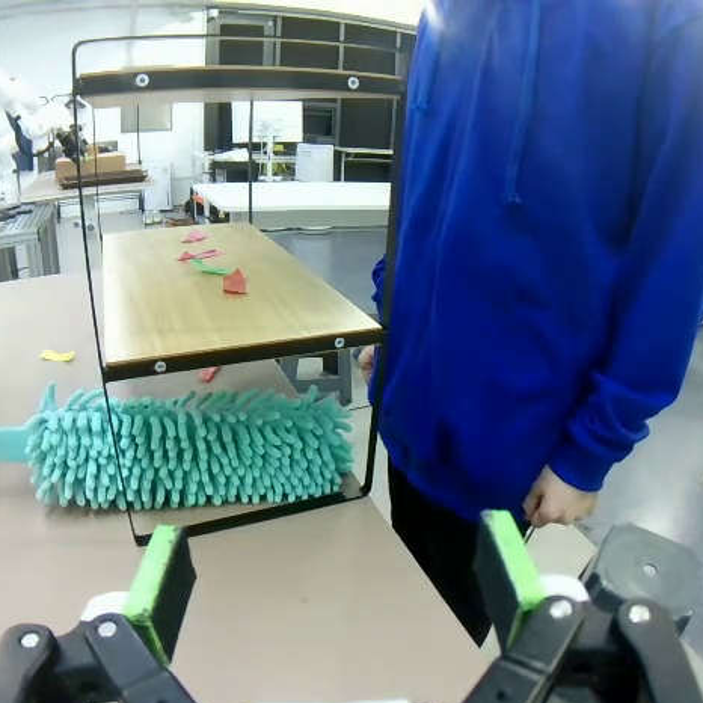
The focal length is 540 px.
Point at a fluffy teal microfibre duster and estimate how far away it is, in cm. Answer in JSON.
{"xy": [190, 448], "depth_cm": 44.4}
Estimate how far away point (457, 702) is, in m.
0.29
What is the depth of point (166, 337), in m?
0.38
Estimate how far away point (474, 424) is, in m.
0.49
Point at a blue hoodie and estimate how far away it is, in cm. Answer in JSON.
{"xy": [552, 225], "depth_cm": 37.8}
